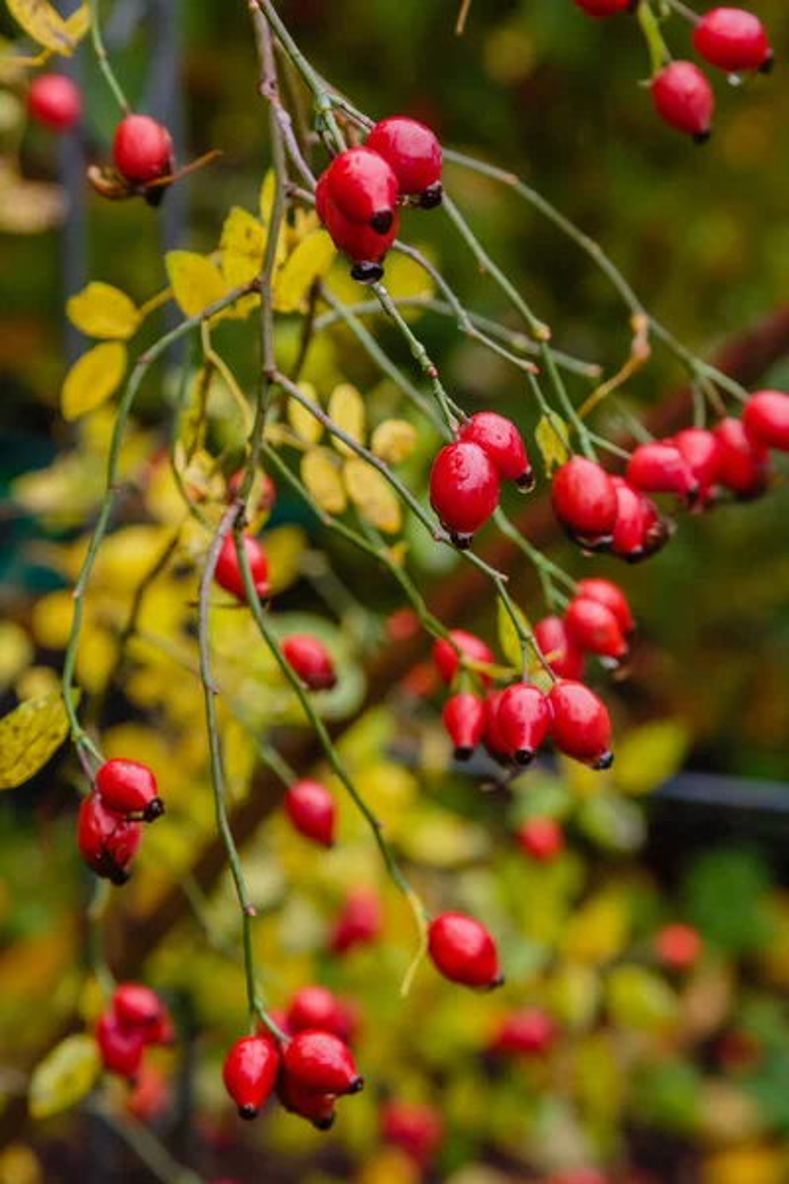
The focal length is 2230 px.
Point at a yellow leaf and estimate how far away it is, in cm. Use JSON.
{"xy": [64, 1076], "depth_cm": 56.3}
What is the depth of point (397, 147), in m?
0.389
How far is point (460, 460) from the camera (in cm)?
40.3
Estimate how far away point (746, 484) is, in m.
0.524
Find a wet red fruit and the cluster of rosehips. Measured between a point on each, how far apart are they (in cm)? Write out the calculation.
Wet red fruit: at (464, 490), depth ≈ 40.3 cm
Cluster of rosehips: at (379, 190), depth ≈ 37.4 cm
Offset across the image ≈ 5.1 cm
Depth offset = 40.3 - 37.4 = 2.9 cm
Straight-line distance = sqrt(offset across the image^2 + depth offset^2) = sqrt(5.1^2 + 2.9^2) = 5.9 cm
